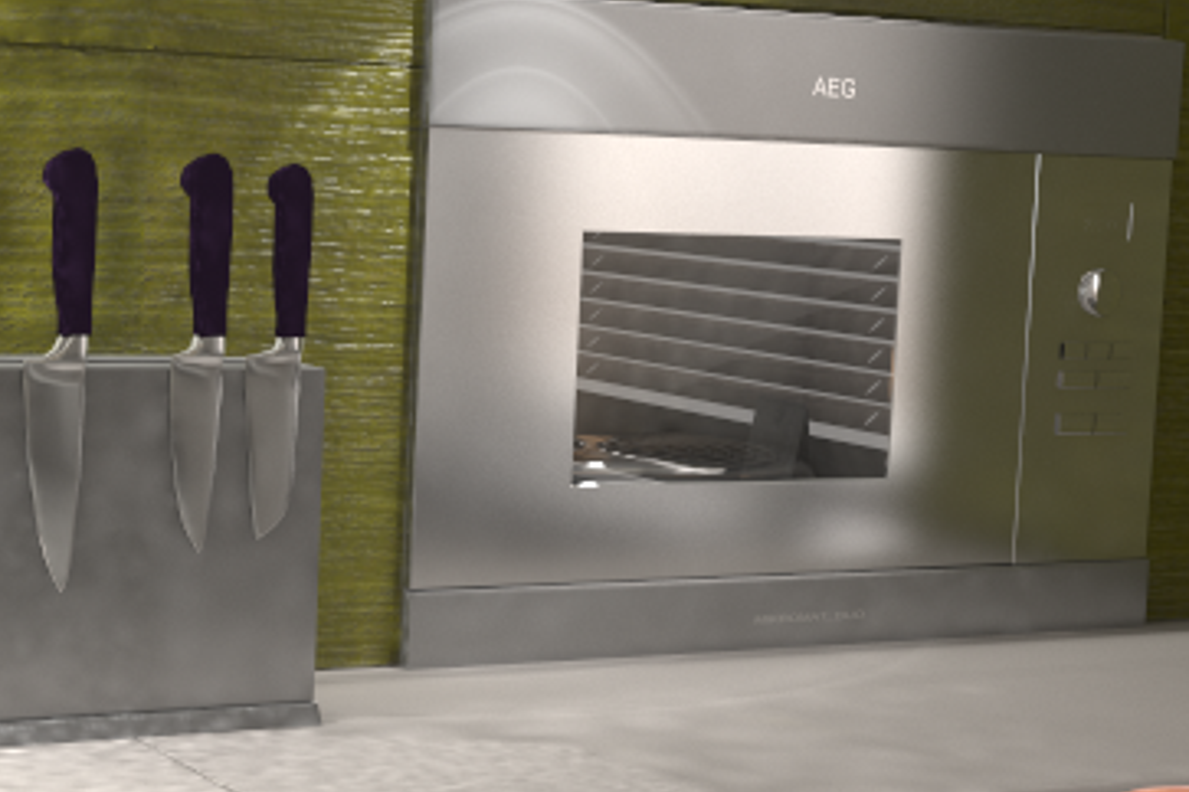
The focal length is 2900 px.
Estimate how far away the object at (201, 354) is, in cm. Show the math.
Edges: (211, 153), (188, 542)
Actual size ~ 23.5 cm
Size in the image = sqrt((211 - 188)**2 + (542 - 153)**2) = 390 px
Depth = focal length * actual size / size in the image = 2900 * 23.5 / 390 = 174.7 cm
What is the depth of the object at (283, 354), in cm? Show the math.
Edges: (291, 165), (262, 537)
Actual size ~ 22.8 cm
Size in the image = sqrt((291 - 262)**2 + (537 - 165)**2) = 373 px
Depth = focal length * actual size / size in the image = 2900 * 22.8 / 373 = 177.3 cm
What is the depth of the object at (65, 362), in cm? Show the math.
Edges: (82, 149), (54, 586)
Actual size ~ 25.7 cm
Size in the image = sqrt((82 - 54)**2 + (586 - 149)**2) = 438 px
Depth = focal length * actual size / size in the image = 2900 * 25.7 / 438 = 170.2 cm
